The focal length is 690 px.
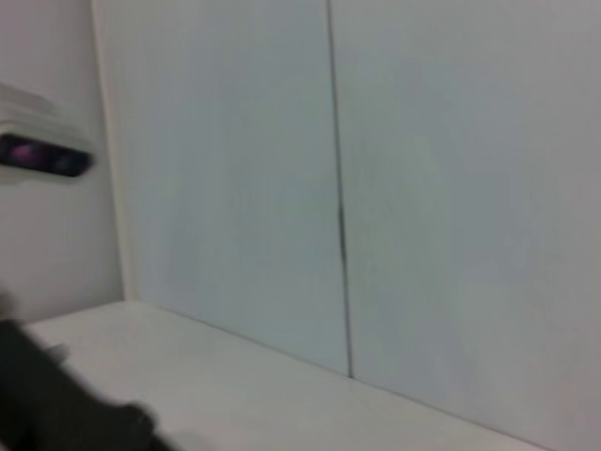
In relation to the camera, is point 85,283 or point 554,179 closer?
point 554,179

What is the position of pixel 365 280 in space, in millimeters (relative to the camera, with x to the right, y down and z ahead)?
(52, 44, 547)

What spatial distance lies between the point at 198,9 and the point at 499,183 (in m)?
0.34

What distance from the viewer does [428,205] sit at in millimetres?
489

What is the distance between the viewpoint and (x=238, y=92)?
24.27 inches

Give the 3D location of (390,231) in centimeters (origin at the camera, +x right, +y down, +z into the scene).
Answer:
(6.8, 0.5, 51.9)

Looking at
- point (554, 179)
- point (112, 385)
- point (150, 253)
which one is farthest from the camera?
point (150, 253)

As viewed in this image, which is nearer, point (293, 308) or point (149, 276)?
point (293, 308)

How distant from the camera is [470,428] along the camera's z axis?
483 millimetres

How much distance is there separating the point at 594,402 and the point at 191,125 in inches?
17.48

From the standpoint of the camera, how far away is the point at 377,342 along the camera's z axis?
548mm

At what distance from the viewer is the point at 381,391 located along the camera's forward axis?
0.55 metres

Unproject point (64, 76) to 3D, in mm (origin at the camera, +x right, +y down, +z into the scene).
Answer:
(-265, -167, 786)

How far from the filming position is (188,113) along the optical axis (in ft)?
2.26

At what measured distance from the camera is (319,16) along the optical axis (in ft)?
1.73

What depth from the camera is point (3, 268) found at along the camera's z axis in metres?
0.76

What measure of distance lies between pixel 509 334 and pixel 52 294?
20.76 inches

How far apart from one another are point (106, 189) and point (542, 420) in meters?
0.56

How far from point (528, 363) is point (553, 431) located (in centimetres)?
4.5

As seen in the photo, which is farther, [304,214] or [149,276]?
[149,276]

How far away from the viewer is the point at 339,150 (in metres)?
0.54

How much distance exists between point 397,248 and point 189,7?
315 millimetres

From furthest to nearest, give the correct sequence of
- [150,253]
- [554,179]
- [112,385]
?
[150,253] → [112,385] → [554,179]
